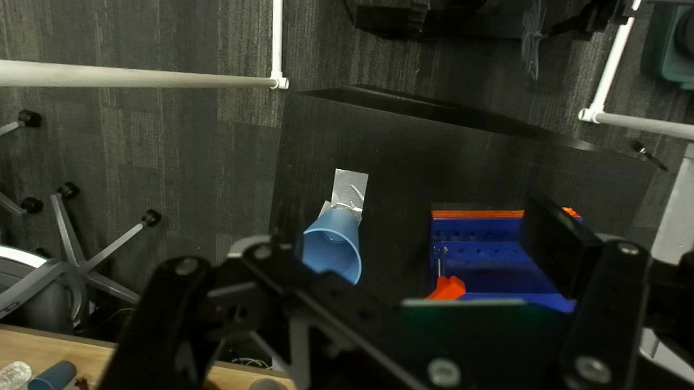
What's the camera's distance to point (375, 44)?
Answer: 149cm.
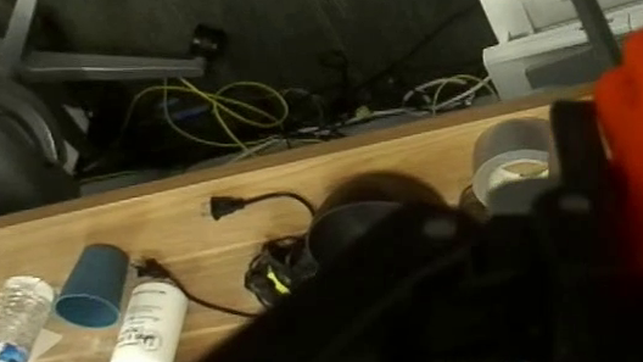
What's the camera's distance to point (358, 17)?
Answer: 158cm.
